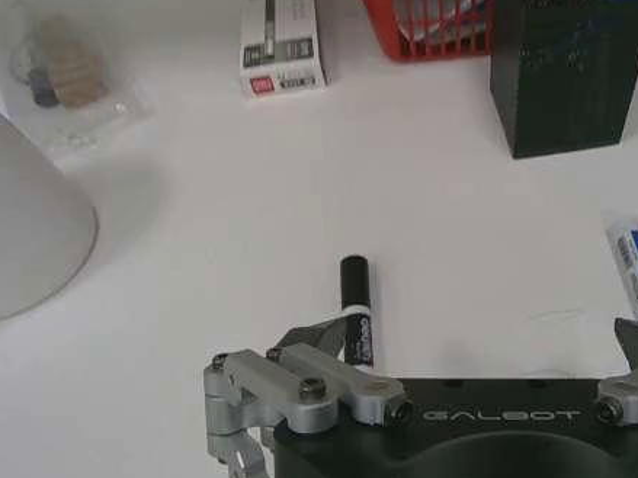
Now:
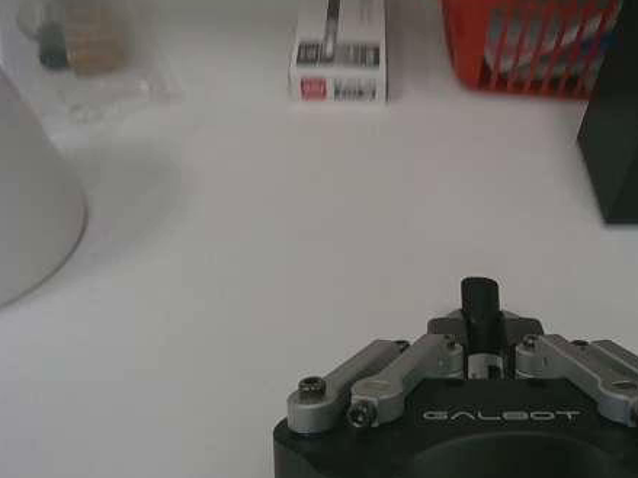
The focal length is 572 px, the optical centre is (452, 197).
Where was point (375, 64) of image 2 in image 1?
[310, 54]
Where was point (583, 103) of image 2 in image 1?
[488, 58]
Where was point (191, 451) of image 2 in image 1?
[204, 375]
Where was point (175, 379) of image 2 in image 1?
[185, 329]
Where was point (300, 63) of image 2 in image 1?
[246, 64]
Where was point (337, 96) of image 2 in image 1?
[283, 88]
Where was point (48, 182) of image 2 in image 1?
[62, 199]
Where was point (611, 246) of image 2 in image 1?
[517, 175]
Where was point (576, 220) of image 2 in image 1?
[488, 158]
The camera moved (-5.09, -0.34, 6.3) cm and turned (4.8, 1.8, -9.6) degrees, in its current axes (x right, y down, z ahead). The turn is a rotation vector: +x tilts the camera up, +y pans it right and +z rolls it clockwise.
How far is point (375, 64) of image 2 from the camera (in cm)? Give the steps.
Match in image 1: (310, 54)
Lens distortion: small
Without the rotation = (310, 54) rotated by (-4.8, -1.8, 9.6) degrees = (315, 80)
Shift in x = 315 − 375 = -60 px
Pixels from centre = 315 − 452 = -137 px
Depth = (focal length × move right − pixels from centre × move ahead) / shift = (572 × (-5.09) − (-137) × 6.3) / (-60) = (-2911.48 − (-863.1)) / (-60) = -2048.38 / (-60) = 34.1 cm
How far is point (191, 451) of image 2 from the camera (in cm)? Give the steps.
Match in image 1: (204, 375)
Lens distortion: small
Without the rotation = (204, 375) rotated by (-4.8, -1.8, 9.6) degrees = (144, 384)
Shift in y = 384 − 451 = -67 px
Pixels from centre = 384 − 197 = 187 px
Depth = (focal length × move down − pixels from centre × move ahead) / shift = (572 × (-0.34) − 187 × 6.3) / (-67) = (-194.48 − 1178.1) / (-67) = -1372.58 / (-67) = 20.5 cm
